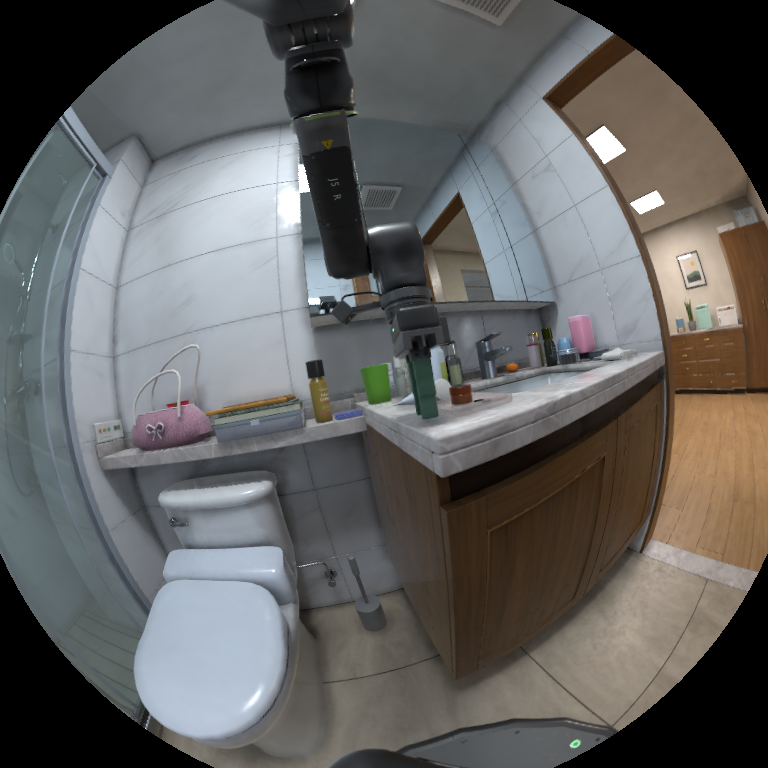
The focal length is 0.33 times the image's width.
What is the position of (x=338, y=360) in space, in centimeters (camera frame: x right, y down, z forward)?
(-14.7, -7.6, 80.7)

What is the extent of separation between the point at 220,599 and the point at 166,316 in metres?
0.895

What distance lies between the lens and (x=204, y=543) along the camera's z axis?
0.493 m

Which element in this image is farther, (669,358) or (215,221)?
(215,221)

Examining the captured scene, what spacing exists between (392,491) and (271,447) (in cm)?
32.1

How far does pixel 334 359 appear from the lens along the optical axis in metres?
0.804

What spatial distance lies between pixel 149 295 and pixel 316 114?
3.154 feet

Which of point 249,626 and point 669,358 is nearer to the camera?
point 249,626

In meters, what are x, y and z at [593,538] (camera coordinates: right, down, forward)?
(0.466, 0.344, 0.348)

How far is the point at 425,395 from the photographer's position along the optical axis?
298 mm

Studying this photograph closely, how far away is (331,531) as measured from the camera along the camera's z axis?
0.788 meters

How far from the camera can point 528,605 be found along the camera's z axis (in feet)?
1.013

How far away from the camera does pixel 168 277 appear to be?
2.116ft

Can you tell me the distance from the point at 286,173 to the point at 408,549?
4.495 feet

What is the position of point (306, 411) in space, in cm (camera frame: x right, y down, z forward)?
(-24.3, 8.6, 76.4)

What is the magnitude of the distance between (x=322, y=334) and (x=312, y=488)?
514mm

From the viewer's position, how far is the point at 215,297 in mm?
701

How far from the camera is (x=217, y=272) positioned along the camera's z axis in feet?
2.298

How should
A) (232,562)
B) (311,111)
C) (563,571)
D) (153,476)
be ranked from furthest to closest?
1. (153,476)
2. (232,562)
3. (563,571)
4. (311,111)

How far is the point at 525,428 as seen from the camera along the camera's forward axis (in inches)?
10.53

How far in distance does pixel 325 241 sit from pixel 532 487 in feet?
1.376

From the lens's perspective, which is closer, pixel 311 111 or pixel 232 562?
pixel 311 111

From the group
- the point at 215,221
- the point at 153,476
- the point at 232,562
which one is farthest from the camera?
the point at 215,221
